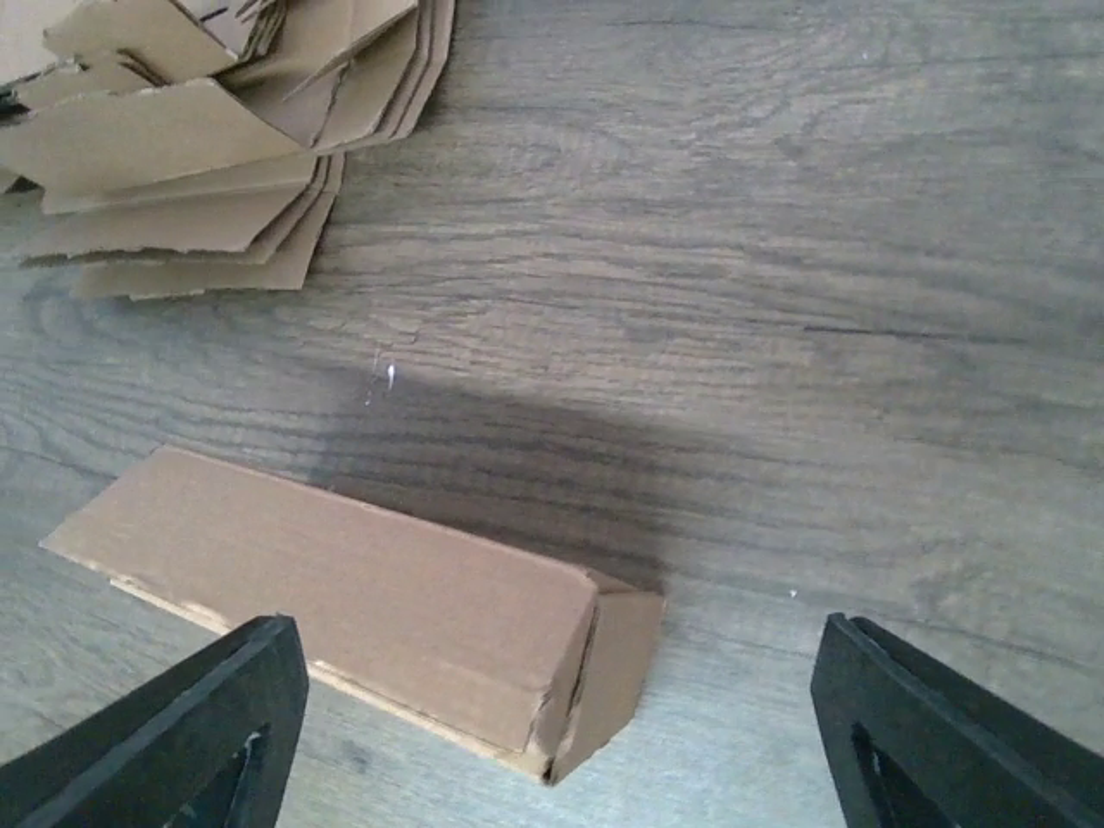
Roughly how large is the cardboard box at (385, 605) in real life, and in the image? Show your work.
Real size ≈ 20.4 cm
Edge pixels: (100, 496), (638, 703)
Size in the image = √((638 − 100)² + (703 − 496)²) = 576 px
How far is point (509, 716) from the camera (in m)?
0.16
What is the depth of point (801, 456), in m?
0.26
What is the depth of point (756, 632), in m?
0.25
